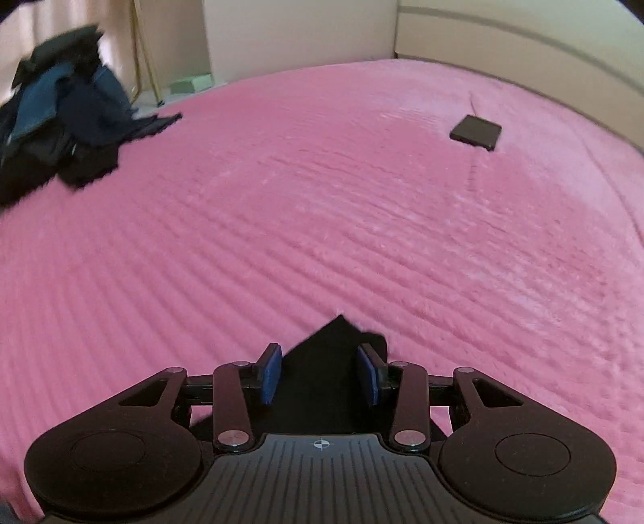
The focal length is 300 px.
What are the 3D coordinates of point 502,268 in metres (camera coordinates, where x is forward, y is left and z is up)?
(0.217, -0.154, 0.007)

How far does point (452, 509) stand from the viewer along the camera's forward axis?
0.114 ft

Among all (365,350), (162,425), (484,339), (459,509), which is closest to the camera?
(459,509)

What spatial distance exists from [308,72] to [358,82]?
0.819 ft

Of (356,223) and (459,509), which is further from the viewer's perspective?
(356,223)

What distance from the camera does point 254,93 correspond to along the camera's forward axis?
64.9 centimetres

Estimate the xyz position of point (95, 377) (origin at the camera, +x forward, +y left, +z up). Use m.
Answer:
(0.159, 0.154, -0.070)

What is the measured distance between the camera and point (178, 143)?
0.440 meters

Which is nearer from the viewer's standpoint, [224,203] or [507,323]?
[507,323]

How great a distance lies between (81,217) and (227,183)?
214 millimetres

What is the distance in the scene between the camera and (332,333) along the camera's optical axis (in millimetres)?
171

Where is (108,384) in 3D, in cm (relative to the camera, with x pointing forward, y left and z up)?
(15.7, 14.0, -7.2)

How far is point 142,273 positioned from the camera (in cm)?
22.7

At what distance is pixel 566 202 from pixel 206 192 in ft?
1.516

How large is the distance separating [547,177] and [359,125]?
1.029 ft

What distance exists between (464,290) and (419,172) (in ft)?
0.598

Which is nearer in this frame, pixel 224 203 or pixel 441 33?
pixel 224 203

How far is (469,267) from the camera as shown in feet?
0.721

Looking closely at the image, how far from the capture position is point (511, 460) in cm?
4.3

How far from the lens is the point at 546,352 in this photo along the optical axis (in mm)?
161

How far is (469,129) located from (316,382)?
51.8 centimetres

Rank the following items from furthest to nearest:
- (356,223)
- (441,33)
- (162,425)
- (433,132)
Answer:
(441,33) → (433,132) → (356,223) → (162,425)

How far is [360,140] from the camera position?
1.293 ft
